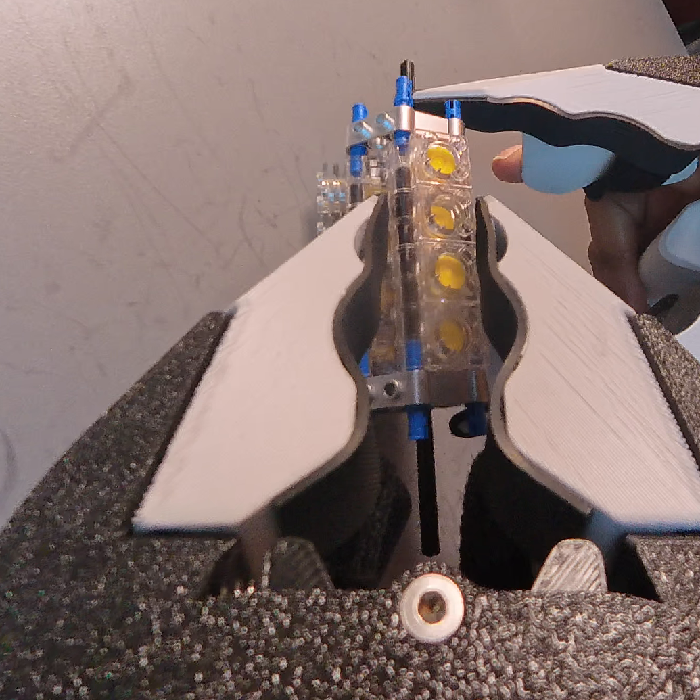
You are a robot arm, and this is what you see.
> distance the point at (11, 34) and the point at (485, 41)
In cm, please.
20.5
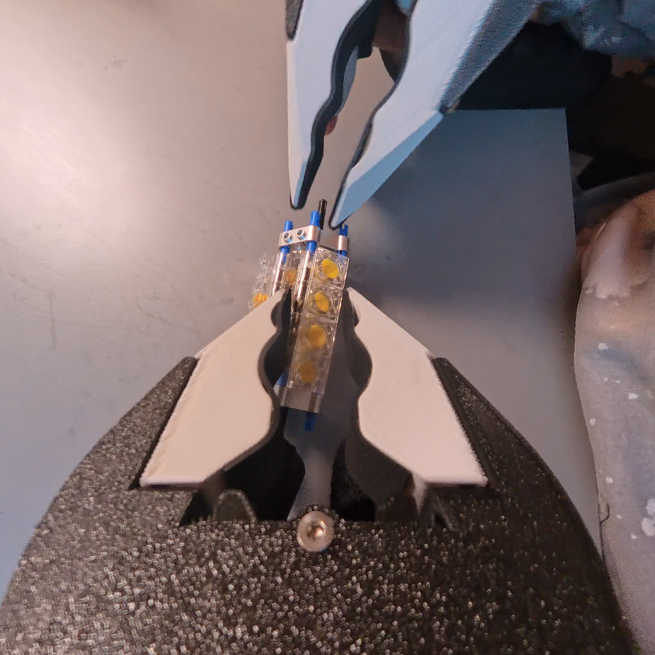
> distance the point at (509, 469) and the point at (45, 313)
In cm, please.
20.4
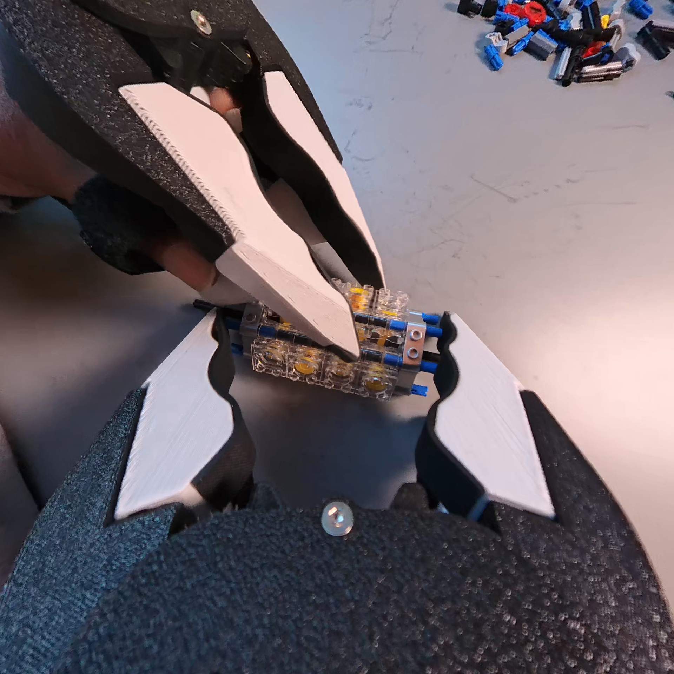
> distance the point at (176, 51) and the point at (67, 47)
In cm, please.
2.9
